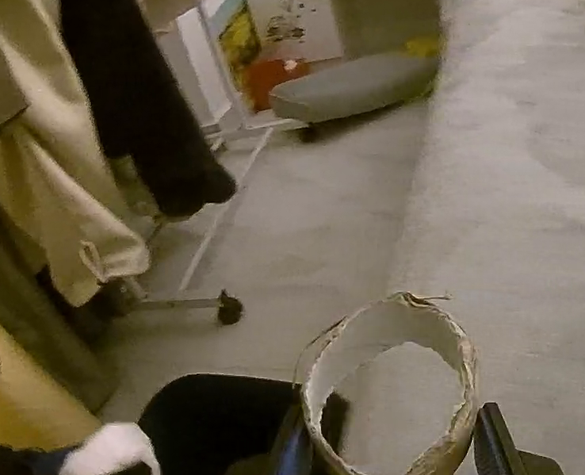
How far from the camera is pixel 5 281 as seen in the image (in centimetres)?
65.9

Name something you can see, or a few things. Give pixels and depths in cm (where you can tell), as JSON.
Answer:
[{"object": "wad", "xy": [112, 456], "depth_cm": 25.8}, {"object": "bin", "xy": [210, 413], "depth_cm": 42.6}, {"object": "squashed cardboard tape-roll ring", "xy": [388, 404]}]

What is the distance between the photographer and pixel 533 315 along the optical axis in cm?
18.9

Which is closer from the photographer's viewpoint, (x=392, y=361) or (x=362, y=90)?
(x=392, y=361)

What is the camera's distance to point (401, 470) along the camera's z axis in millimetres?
166

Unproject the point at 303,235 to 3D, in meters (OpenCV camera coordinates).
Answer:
(0.024, -0.005, 1.024)

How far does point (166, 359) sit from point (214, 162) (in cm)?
41.6

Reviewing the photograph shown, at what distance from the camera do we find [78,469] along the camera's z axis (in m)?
0.25

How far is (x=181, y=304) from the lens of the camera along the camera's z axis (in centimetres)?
91.1

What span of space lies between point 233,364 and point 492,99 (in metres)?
0.61

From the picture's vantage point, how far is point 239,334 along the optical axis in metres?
0.86

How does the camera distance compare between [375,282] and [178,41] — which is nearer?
[375,282]

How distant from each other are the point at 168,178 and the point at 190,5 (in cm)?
65.8

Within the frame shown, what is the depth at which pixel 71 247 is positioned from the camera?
585mm

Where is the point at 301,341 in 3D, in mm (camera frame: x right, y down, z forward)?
(13, 171, 800)

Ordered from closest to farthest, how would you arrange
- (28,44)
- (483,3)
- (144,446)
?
(144,446)
(28,44)
(483,3)

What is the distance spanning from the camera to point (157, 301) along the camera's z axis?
929 mm

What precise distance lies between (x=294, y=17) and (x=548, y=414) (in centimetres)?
165.5
